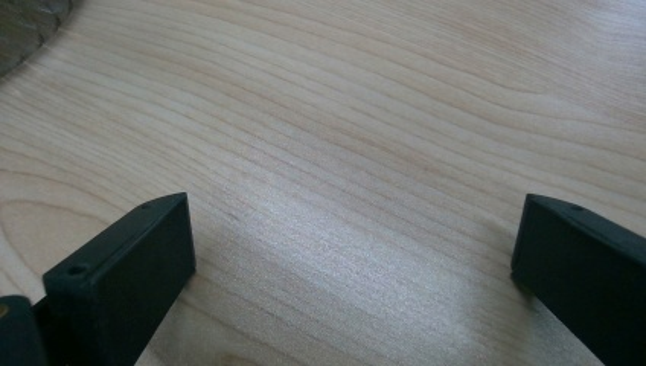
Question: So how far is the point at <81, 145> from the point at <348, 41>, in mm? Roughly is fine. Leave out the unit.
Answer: 111

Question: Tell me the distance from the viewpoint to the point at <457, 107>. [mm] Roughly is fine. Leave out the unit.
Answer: 125

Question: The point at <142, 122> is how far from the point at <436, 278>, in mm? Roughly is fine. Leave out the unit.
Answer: 117

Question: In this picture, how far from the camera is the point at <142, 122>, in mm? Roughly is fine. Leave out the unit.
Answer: 124

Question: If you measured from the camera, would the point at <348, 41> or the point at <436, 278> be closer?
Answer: point at <436, 278>

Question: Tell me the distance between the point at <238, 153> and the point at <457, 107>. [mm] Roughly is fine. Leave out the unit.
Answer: 83

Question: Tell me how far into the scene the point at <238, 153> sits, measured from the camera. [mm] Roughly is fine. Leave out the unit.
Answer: 118

